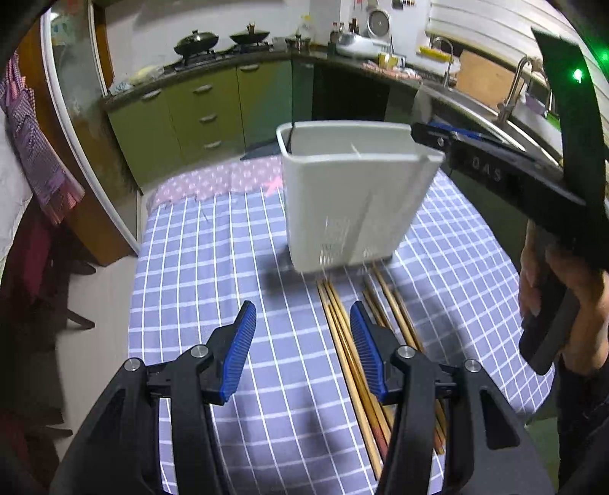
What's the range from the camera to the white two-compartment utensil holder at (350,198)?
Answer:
0.191 m
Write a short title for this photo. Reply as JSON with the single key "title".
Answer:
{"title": "Gripper Above Chopsticks and a White Container"}
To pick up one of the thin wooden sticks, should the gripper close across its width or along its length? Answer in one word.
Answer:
Width
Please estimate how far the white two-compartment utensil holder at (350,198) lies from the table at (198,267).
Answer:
0.210 m
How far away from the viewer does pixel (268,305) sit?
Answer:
0.258 m
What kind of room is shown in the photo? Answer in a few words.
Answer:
A home kitchen
